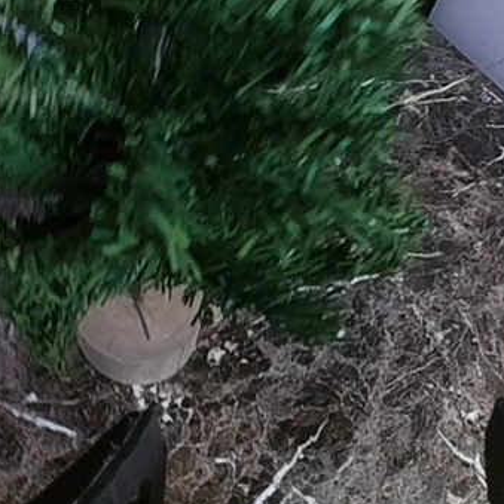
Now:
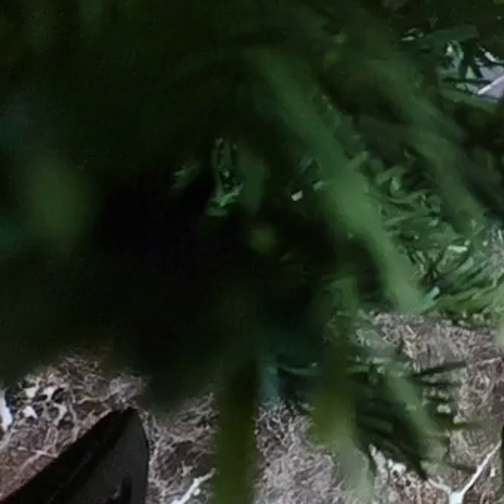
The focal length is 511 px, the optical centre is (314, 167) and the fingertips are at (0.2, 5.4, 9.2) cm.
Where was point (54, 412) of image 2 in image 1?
[185, 415]
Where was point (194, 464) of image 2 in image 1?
[296, 435]
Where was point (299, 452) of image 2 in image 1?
[380, 415]
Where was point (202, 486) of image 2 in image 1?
[305, 451]
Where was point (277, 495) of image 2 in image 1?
[367, 450]
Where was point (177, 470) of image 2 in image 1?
[283, 441]
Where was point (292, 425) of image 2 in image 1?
[370, 395]
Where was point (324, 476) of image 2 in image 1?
[405, 431]
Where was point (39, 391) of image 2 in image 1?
[171, 402]
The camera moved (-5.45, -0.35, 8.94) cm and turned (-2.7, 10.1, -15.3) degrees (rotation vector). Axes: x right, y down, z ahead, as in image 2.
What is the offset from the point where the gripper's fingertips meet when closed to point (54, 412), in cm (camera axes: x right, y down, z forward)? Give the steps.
Same point in image 1: (185, 415)
Lens distortion: too large to triangulate
Depth: about 22.0 cm
Right of the camera: about -13.5 cm
Down from the camera: about 12.7 cm
Offset = (right, down, depth) - fingertips = (-13.5, 12.7, 22.0) - (0.2, 5.4, 9.2) = (-13.7, 7.3, 12.8) cm
Between the fingers? no
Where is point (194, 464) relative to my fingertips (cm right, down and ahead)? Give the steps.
Same point in image 1: (296, 435)
Lens distortion: too large to triangulate
Depth: about 24.8 cm
Right of the camera: about -6.8 cm
Down from the camera: about 16.7 cm
Offset = (right, down, depth) - fingertips = (-6.8, 16.7, 24.8) - (0.2, 5.4, 9.2) = (-7.0, 11.3, 15.6) cm
Between the fingers? no
